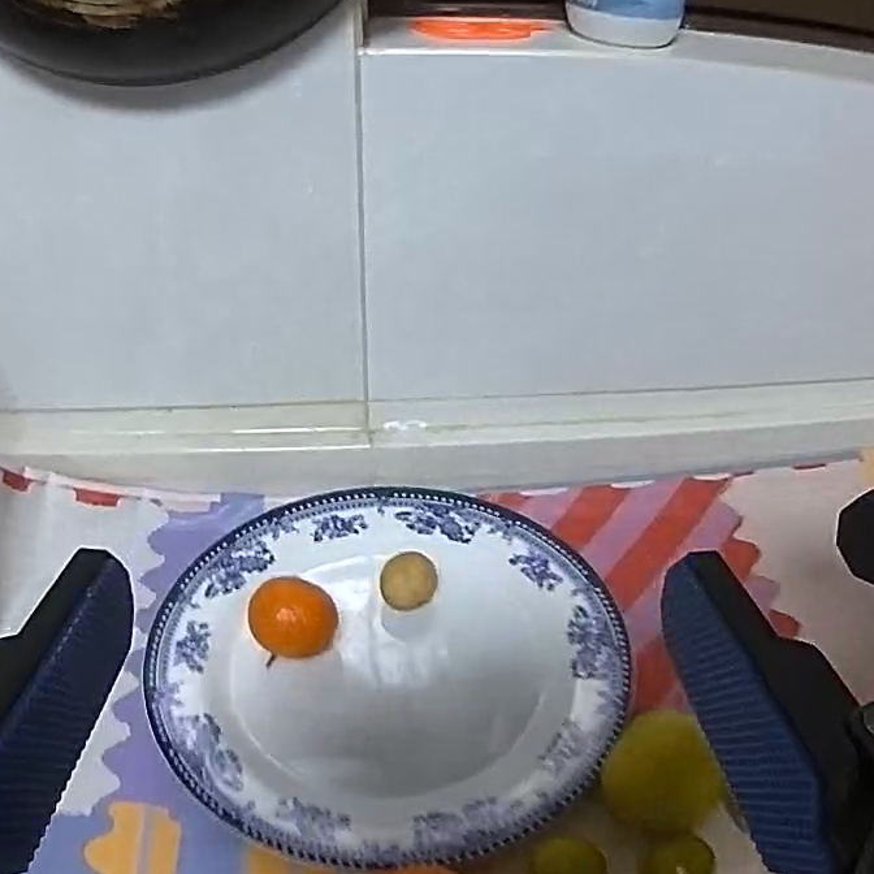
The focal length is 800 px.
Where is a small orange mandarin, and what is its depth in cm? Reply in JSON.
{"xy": [293, 617], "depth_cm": 33.2}
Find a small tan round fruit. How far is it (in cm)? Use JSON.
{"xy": [409, 576], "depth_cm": 36.7}
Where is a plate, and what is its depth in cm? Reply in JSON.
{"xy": [453, 723], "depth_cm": 31.5}
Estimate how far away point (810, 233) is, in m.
0.387
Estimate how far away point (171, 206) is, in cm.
36.4
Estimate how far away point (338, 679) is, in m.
0.336
